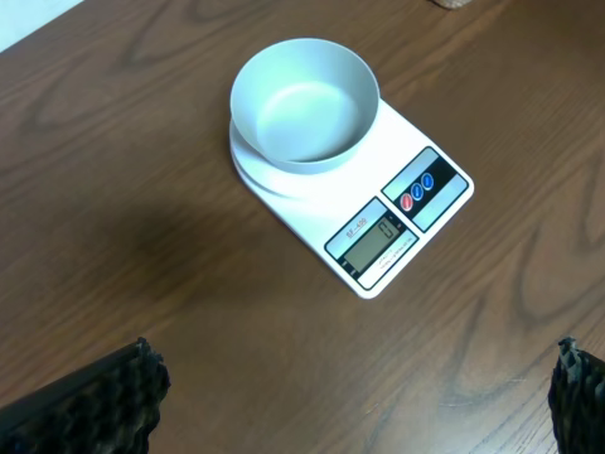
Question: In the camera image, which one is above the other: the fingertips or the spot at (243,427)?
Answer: In the camera image, the fingertips are above the spot at (243,427).

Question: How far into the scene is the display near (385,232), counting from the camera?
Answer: 0.364m, roughly.

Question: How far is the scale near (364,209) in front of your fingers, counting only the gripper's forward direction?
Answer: Approx. 0.265m.

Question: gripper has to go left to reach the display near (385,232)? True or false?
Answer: false

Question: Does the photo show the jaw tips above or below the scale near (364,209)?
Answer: In the photo, the jaw tips are below the scale near (364,209).

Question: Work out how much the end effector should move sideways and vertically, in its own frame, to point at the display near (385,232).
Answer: It's 0.021m to the right and 0.093m down.

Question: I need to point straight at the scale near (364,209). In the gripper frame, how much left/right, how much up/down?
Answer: Move the gripper 0.003m to the right and 0.076m down.

